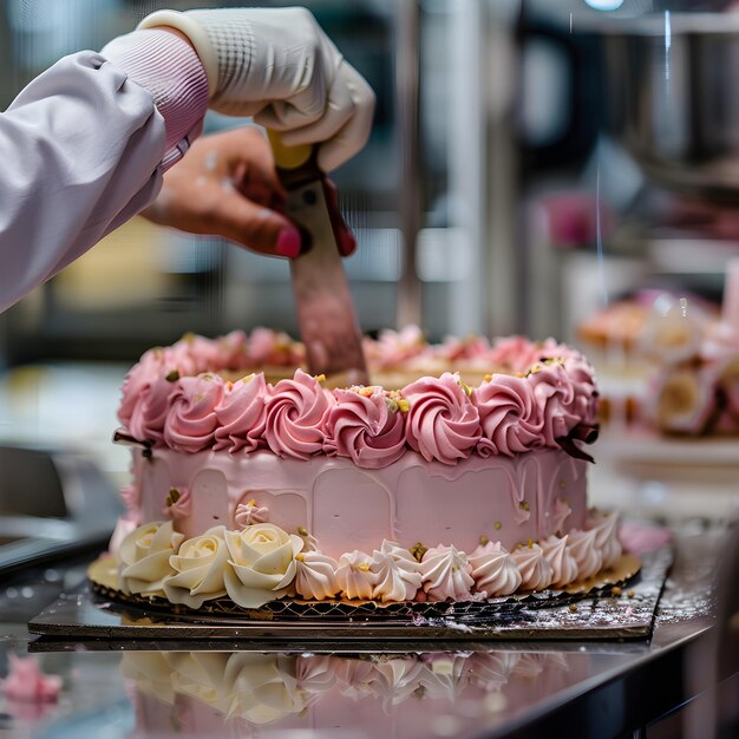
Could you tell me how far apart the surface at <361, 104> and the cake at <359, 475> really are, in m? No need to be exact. Roughly 0.21 m.
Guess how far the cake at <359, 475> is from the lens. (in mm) I'd estimate 987 mm.
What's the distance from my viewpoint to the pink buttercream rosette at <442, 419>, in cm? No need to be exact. Roughly 99 cm from the viewpoint.
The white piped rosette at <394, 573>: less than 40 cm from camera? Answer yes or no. No
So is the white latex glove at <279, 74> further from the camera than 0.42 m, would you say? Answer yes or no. Yes
